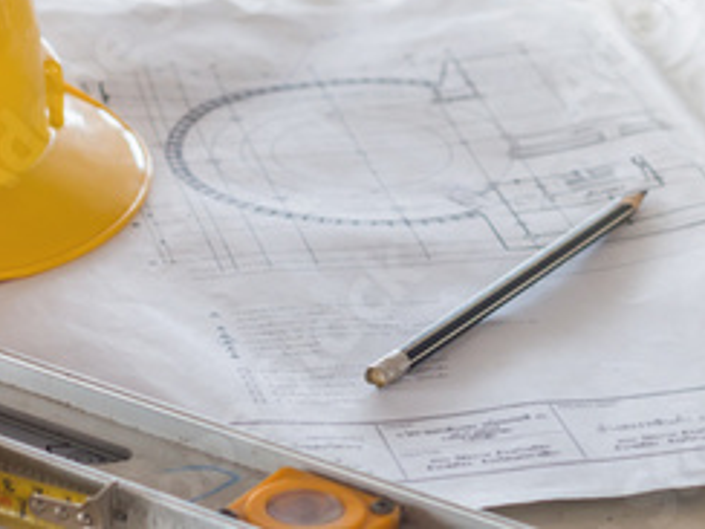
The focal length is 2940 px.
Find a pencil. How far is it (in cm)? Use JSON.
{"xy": [501, 293], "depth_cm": 106.3}
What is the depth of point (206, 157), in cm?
118.6
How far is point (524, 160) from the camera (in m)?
1.18
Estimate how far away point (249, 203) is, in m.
1.15
